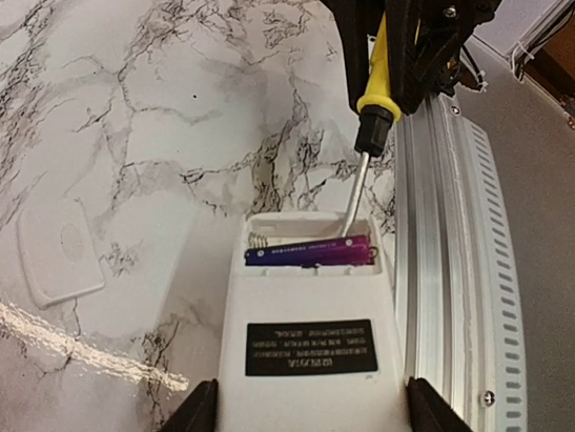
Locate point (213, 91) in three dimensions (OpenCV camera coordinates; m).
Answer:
(-0.050, -0.082, 0.225)

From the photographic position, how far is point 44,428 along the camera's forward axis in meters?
0.104

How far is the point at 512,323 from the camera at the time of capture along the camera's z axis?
220 millimetres

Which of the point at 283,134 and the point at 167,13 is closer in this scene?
the point at 283,134

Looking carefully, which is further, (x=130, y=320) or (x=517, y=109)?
(x=517, y=109)

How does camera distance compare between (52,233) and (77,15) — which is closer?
(52,233)

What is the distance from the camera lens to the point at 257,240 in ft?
0.442

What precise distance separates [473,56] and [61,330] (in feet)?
1.952

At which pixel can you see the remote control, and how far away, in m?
[309,344], 0.096 m

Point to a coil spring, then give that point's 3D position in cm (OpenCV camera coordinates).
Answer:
[257, 239], at (-1.2, 0.9, 13.5)

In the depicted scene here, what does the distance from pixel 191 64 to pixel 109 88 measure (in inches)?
2.45

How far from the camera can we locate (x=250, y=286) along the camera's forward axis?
0.111 m

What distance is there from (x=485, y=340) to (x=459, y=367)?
0.033m

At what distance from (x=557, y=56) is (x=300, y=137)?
2.089m

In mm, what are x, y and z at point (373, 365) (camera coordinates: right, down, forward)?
(23, 41, 91)

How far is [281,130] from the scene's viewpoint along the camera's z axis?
228 millimetres

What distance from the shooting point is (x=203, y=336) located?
15.0 cm

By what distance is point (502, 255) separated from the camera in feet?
0.825

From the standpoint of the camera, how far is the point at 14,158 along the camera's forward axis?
0.152 meters
